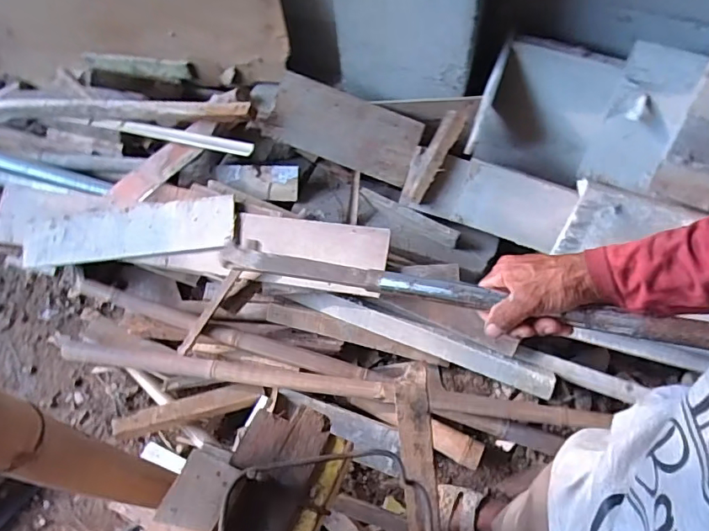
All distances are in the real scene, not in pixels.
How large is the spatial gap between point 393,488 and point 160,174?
1146 millimetres

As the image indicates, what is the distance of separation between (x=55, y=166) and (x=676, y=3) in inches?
73.66

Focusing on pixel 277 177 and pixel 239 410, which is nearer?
pixel 239 410

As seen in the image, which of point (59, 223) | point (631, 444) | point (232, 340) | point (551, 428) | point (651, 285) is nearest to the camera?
point (631, 444)

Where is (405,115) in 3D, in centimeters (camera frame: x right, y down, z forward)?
(14.9, -43.6, 147.5)

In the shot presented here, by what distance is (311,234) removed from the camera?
1369mm

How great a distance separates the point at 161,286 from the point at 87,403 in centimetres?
39.7

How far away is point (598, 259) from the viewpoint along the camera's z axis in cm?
46.5

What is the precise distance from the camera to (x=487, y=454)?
1.341 meters

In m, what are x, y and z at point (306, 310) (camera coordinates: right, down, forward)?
(-0.134, 0.127, 1.403)

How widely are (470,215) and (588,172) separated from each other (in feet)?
1.137

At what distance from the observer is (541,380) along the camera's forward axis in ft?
4.138

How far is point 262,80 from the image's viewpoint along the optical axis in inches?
73.50

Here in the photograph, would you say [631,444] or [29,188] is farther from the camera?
[29,188]

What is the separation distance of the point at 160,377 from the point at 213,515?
1.010 meters

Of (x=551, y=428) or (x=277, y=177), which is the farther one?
(x=277, y=177)

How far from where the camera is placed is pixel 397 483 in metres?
1.304

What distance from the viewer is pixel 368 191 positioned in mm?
1562

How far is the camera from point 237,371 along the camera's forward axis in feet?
4.278

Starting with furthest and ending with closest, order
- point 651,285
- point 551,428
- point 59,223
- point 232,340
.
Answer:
point 59,223 → point 232,340 → point 551,428 → point 651,285

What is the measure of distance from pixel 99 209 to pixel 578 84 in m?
1.432

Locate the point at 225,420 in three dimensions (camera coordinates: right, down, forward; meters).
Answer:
(-0.363, 0.435, 1.418)

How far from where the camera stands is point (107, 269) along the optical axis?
1.638 m
